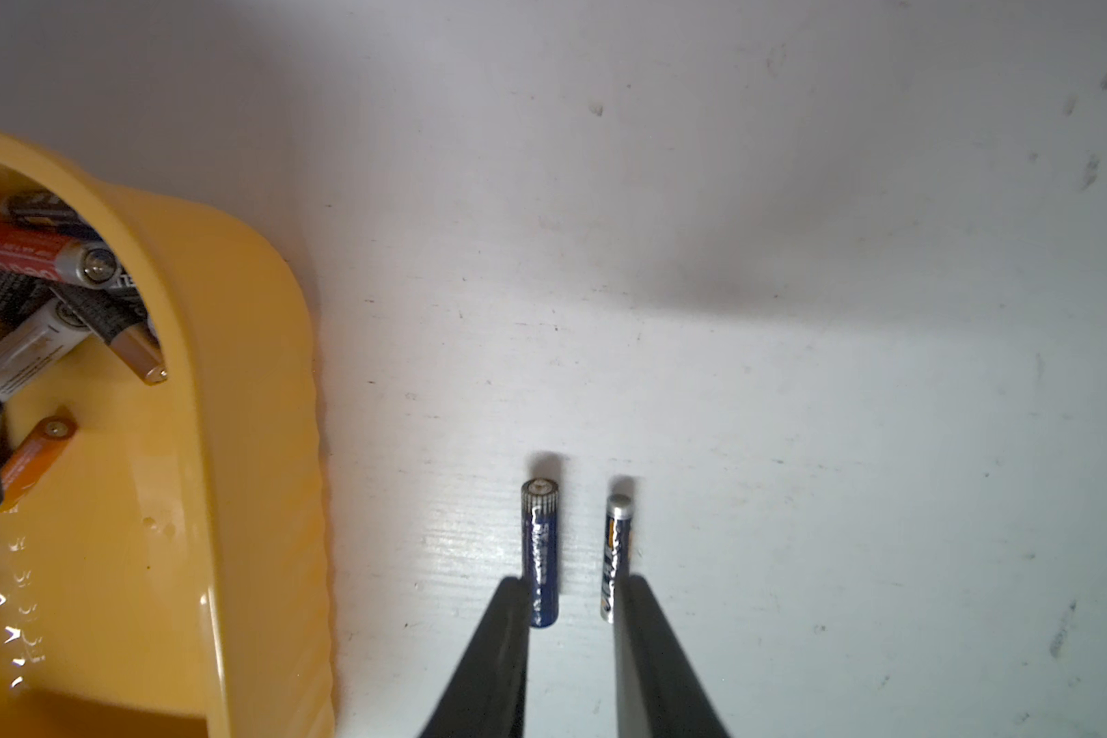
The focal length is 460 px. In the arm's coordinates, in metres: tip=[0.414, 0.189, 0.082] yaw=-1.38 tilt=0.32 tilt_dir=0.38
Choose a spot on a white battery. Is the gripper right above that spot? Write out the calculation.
White battery: at (43, 339)
Going straight down, the gripper lands at: (578, 463)
Offset right in the picture: about -0.178 m
Offset up in the picture: about 0.039 m
Picture right, in the arm's axes = (cos(yaw), sin(yaw)) = (cos(-1.38), sin(-1.38)) = (0.190, -0.982)
Picture up, in the arm's axes = (-sin(yaw), cos(yaw)) = (0.982, 0.190)
Move = offset right * picture right + offset up * picture up = -0.178 * (0.190, -0.982) + 0.039 * (0.982, 0.190) = (0.004, 0.182) m
Goal = tip + move = (0.414, 0.189) + (0.004, 0.182) = (0.418, 0.371) m
Length of the move = sqrt(0.004^2 + 0.182^2) = 0.182 m
Lined up (within 0.02 m)? 0.182 >= 0.02, so no
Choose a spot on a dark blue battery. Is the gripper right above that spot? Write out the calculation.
Dark blue battery: at (540, 493)
Going straight down, the gripper lands at: (578, 463)
Offset right in the picture: about -0.013 m
Offset up in the picture: about -0.007 m
Picture right, in the arm's axes = (cos(yaw), sin(yaw)) = (cos(-1.38), sin(-1.38)) = (0.190, -0.982)
Picture up, in the arm's axes = (-sin(yaw), cos(yaw)) = (0.982, 0.190)
Move = offset right * picture right + offset up * picture up = -0.013 * (0.190, -0.982) + (-0.007) * (0.982, 0.190) = (-0.009, 0.011) m
Goal = tip + move = (0.414, 0.189) + (-0.009, 0.011) = (0.405, 0.200) m
Length of the move = sqrt((-0.009)^2 + 0.011^2) = 0.014 m
Lined up (within 0.02 m)? 0.014 < 0.02, so yes
